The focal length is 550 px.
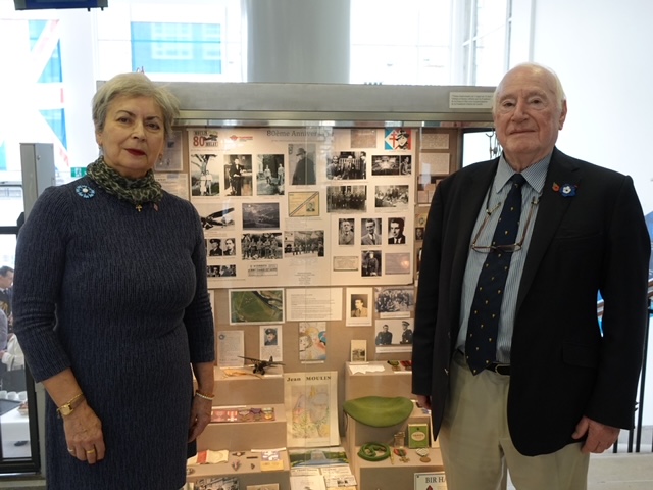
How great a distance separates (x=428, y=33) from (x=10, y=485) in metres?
9.83

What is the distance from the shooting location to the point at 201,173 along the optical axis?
2299mm

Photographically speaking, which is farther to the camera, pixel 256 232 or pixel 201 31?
pixel 201 31

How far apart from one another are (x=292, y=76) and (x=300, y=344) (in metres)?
1.24

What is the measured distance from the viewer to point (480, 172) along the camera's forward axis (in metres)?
1.79

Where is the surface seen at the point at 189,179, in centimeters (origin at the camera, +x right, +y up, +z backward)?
(-57, 27, -230)

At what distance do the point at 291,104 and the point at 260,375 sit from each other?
1171mm

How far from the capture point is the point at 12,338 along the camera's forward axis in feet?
10.1

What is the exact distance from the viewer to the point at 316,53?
8.41 feet

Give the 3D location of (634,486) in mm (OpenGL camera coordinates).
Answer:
(1576, -1236, -2822)

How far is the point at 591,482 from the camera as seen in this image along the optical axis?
9.39 ft

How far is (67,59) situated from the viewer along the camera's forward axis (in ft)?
30.6

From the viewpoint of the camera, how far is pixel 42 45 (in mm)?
9305

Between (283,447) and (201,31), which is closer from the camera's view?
(283,447)

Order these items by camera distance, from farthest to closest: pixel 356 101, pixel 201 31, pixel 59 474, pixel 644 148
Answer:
pixel 201 31, pixel 644 148, pixel 356 101, pixel 59 474

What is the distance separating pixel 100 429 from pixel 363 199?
142 centimetres

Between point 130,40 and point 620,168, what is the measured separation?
26.4ft

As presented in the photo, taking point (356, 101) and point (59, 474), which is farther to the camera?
point (356, 101)

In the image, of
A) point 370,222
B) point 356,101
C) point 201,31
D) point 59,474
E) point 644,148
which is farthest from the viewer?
point 201,31

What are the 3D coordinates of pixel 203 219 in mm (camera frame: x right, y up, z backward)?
(-521, 106, -2334)

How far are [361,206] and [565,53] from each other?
18.2 feet

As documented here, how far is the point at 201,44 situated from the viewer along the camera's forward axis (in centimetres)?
977

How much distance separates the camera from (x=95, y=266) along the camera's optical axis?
1.32 metres
